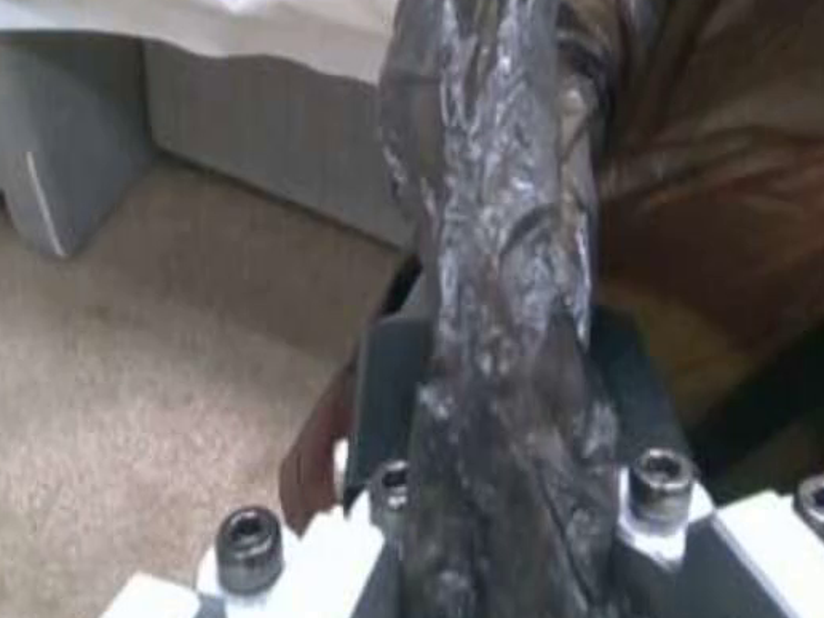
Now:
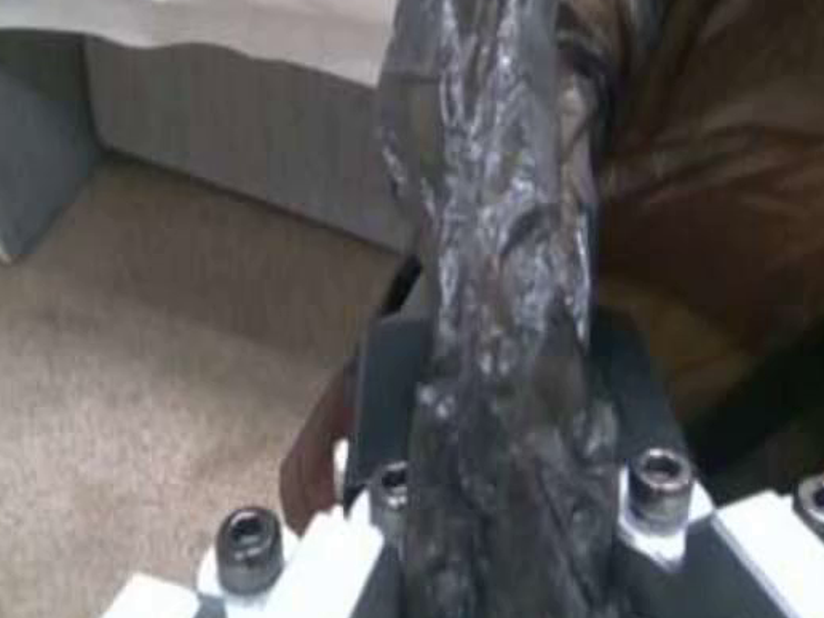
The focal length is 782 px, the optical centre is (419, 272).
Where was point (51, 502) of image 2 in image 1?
[106, 498]
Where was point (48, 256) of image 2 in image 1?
[102, 253]
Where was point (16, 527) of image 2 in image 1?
[71, 520]
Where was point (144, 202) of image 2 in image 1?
[196, 204]
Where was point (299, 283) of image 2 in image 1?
[348, 292]
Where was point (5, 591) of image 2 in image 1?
[61, 583]
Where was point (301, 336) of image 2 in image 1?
[350, 345]
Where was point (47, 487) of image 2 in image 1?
[100, 482]
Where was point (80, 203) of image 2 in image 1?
[133, 202]
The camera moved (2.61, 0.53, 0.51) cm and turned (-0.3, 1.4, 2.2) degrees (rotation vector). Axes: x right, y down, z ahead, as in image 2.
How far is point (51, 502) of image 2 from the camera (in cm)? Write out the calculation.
In image 1: (106, 498)
Lens distortion: small, but non-square pixels can throw off triangulation
Estimated depth ≈ 56.8 cm
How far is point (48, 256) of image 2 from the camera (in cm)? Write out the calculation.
In image 1: (102, 253)
Lens distortion: small
Corrected for the turn = (102, 253) rotated by (0.3, -1.4, -2.2) degrees = (79, 261)
Disparity in x = 79 - 48 = 31 px
Pixels from centre = 79 - 419 = -340 px
Depth = (focal length · move right - pixels from centre · move ahead) / disparity = (782 · 2.61 - (-340) · 0.51) / 31 = (2041.02 - (-173.4)) / 31 = 2214.42 / 31 = 71.4 cm
